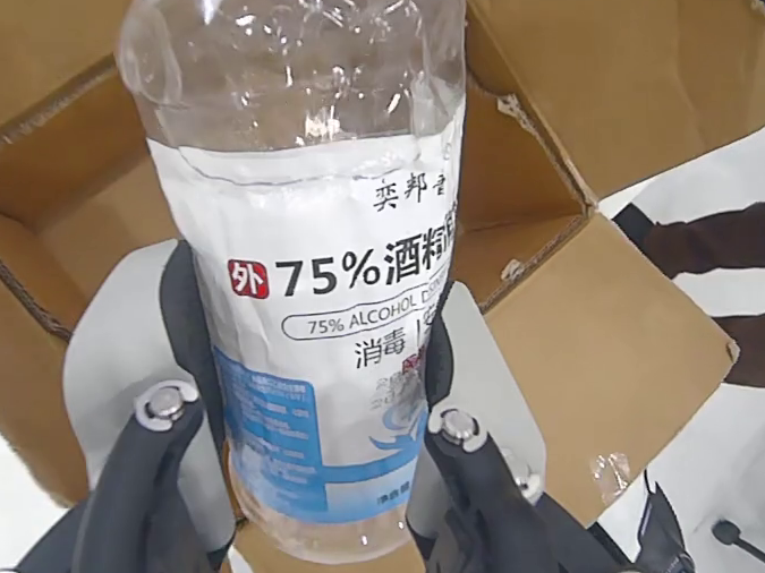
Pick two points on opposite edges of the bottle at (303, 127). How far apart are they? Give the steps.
True size ~ 5.7 cm
Opposite edges: (145, 127), (461, 127)
Size in pixels = 461 - 145 = 316 px
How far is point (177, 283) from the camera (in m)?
0.113
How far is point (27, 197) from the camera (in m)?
0.342
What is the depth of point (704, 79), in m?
0.278
